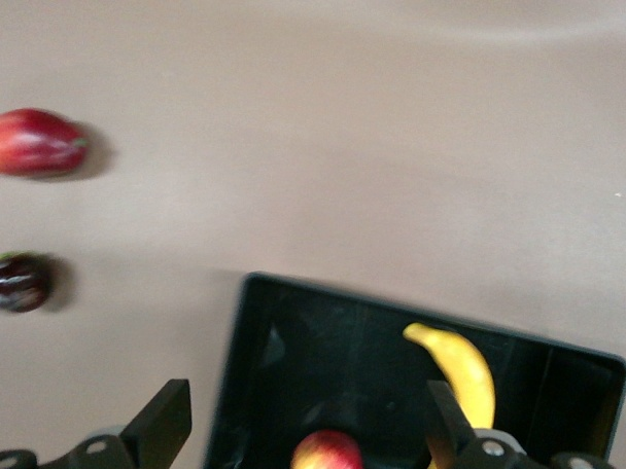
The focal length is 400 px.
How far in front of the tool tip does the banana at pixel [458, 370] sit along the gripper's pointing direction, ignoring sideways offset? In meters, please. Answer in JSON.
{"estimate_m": 0.206}
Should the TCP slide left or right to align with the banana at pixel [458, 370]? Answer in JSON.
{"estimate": "right"}
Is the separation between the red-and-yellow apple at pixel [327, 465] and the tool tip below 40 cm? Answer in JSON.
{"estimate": true}
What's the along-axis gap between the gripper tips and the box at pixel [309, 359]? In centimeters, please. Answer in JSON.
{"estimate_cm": 25.4}
